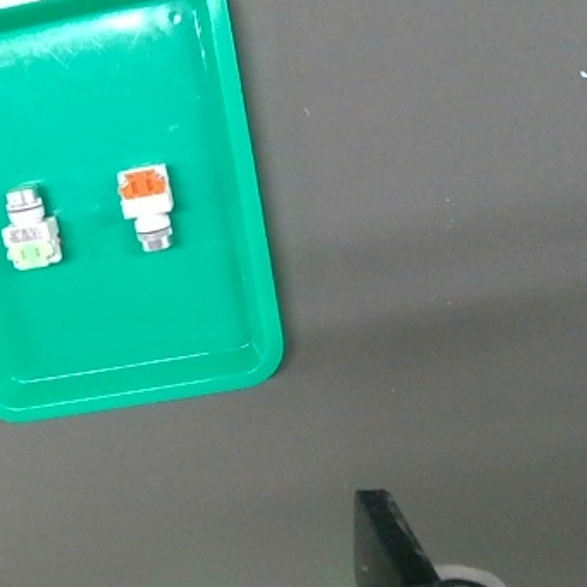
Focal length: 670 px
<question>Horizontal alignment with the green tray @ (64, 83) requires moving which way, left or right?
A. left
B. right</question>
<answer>A.</answer>
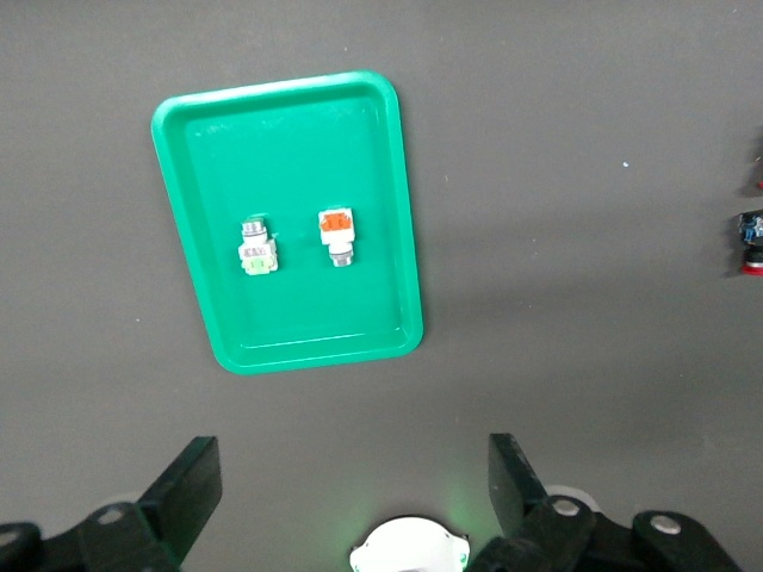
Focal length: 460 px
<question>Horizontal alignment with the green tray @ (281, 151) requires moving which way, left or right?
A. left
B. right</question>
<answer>A.</answer>
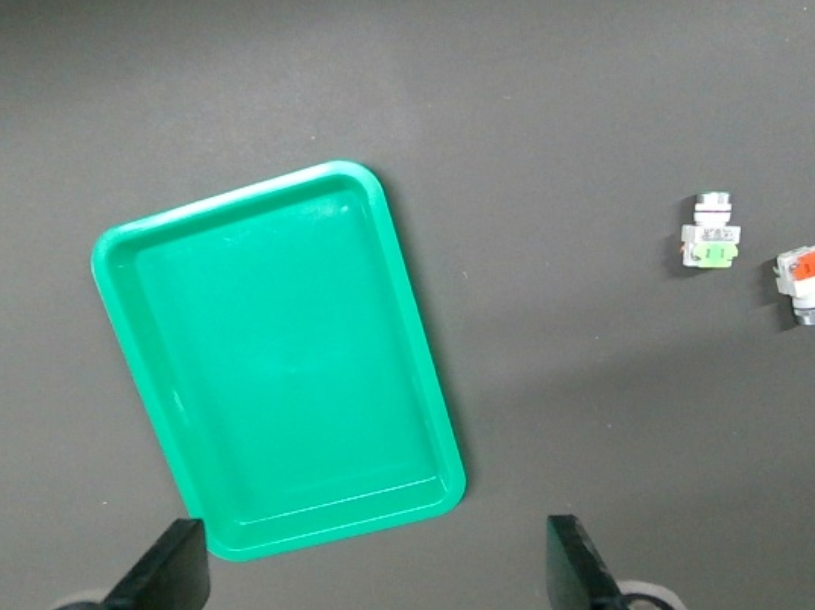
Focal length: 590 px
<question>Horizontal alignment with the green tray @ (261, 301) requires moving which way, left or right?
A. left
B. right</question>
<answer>A.</answer>
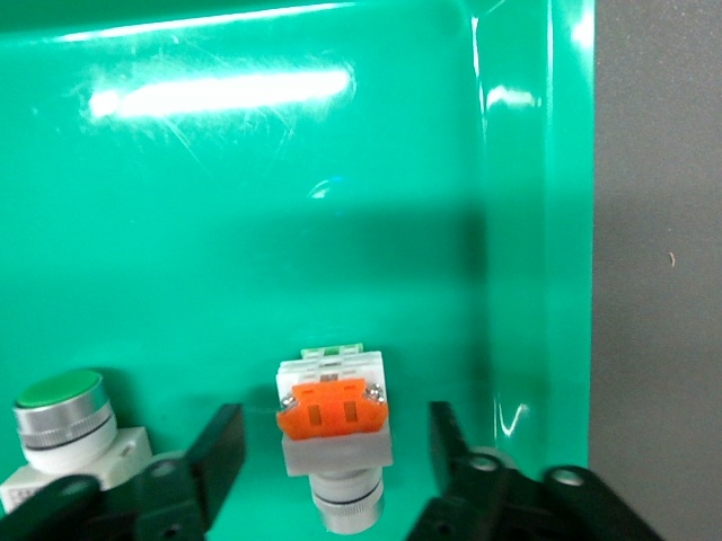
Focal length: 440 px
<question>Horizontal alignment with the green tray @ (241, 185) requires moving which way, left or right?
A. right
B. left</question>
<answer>B.</answer>
